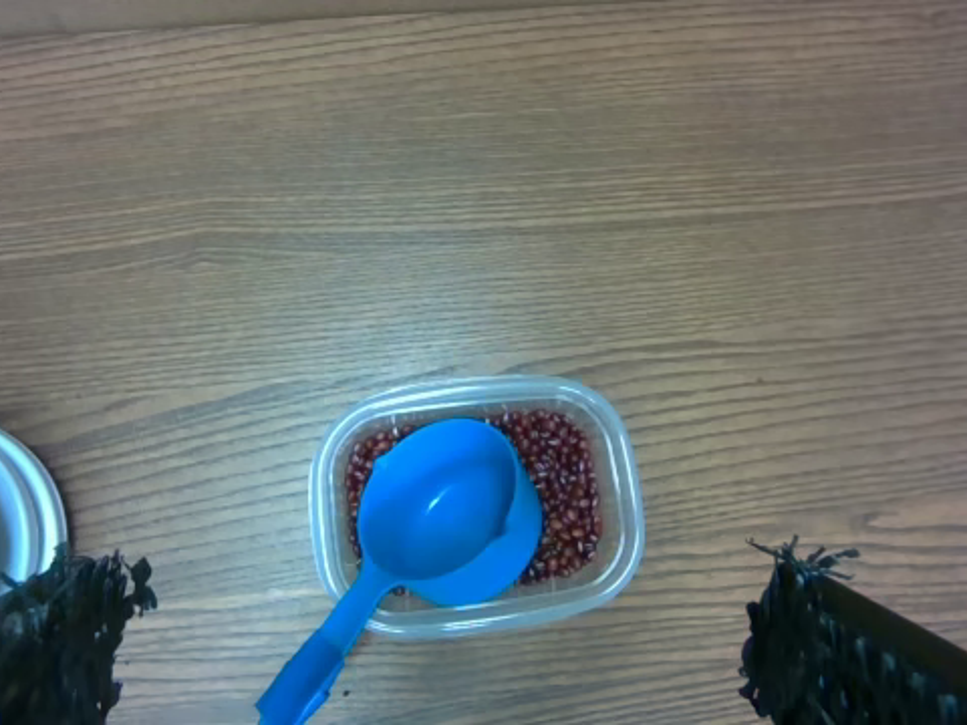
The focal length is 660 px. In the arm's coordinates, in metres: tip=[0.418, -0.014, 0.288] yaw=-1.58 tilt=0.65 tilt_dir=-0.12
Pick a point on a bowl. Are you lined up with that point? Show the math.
Bowl: at (424, 403)
Going straight down, the gripper lands at: (414, 534)
Offset right in the picture ~ 0.005 m
Offset up in the picture ~ 0.062 m
Picture right, in the arm's axes = (cos(yaw), sin(yaw)) = (cos(-1.58), sin(-1.58)) = (-0.009, -1.000)
Picture up, in the arm's axes = (-sin(yaw), cos(yaw)) = (1.000, -0.009)
Move = offset right * picture right + offset up * picture up = 0.005 * (-0.009, -1.000) + 0.062 * (1.000, -0.009) = (0.062, -0.006) m
Target = tip + move = (0.418, -0.014) + (0.062, -0.006) = (0.480, -0.020) m
Length of the move = sqrt(0.062**2 + (-0.006)**2) = 0.062 m
Lined up (within 0.02 m)? 0.062 >= 0.02, so no
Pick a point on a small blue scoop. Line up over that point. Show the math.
Small blue scoop: at (450, 512)
Going straight down, the gripper lands at: (414, 534)
Offset right in the picture ~ 0.015 m
Offset up in the picture ~ 0.009 m
Picture right, in the arm's axes = (cos(yaw), sin(yaw)) = (cos(-1.58), sin(-1.58)) = (-0.009, -1.000)
Picture up, in the arm's axes = (-sin(yaw), cos(yaw)) = (1.000, -0.009)
Move = offset right * picture right + offset up * picture up = 0.015 * (-0.009, -1.000) + 0.009 * (1.000, -0.009) = (0.009, -0.015) m
Target = tip + move = (0.418, -0.014) + (0.009, -0.015) = (0.427, -0.029) m
Length of the move = sqrt(0.009**2 + (-0.015)**2) = 0.017 m
Lined up to begin with (within 0.02 m)? 0.017 < 0.02, so yes
